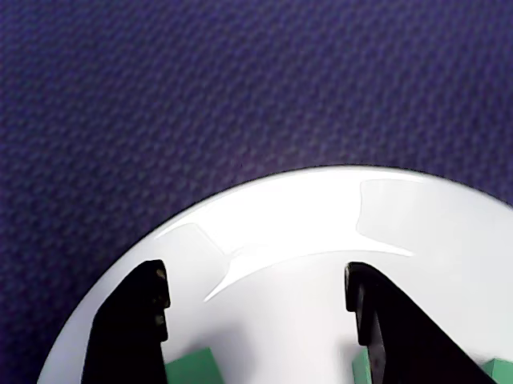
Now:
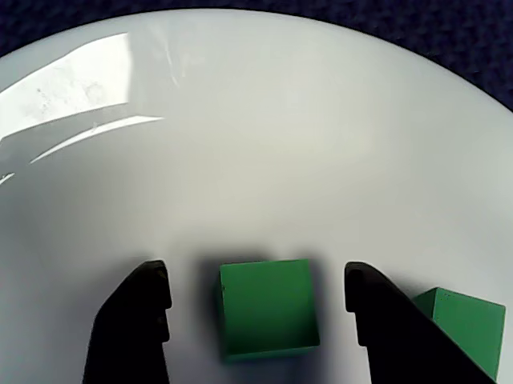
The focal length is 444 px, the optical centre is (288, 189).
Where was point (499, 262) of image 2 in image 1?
out of view
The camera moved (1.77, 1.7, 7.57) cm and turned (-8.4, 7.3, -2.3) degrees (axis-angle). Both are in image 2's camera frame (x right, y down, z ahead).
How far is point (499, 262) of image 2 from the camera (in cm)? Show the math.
In image 1: out of view, so can't triangulate
Estimated depth ≈ 13.5 cm
